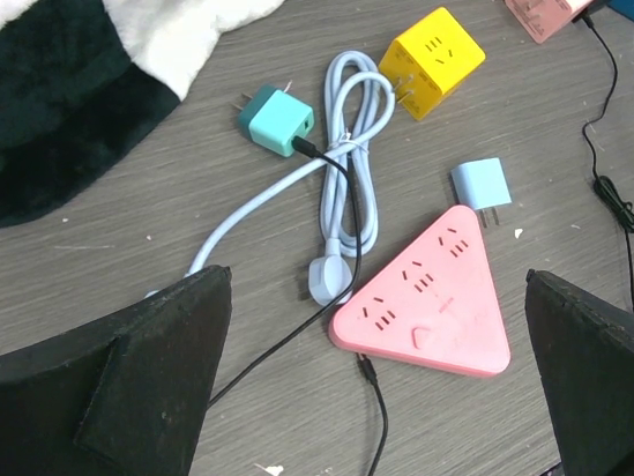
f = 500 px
Operator: Picture this frame reflected across its vertical center line. On which side of the teal adapter located at column 275, row 117, right or left, does the pink triangular power strip located at column 420, row 319 land?
Robot: Left.
Operator: Relative to the pink triangular power strip located at column 420, row 319, is the camera's pointing error a leftward one?
Robot: Yes.
Operator: In the camera's view, shifting the gripper which way, left or right, would widen the sideways gap to the teal adapter located at column 275, row 117?
Robot: Right.
